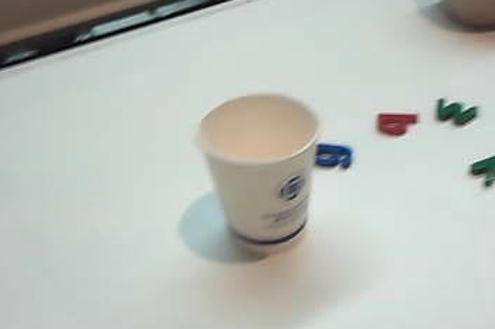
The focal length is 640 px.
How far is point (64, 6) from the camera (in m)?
0.730
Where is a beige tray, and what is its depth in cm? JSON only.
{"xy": [477, 6], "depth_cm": 60.6}
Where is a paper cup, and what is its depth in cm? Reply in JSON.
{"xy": [257, 138], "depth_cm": 42.0}
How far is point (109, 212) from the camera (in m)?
0.457
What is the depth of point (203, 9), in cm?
71.4
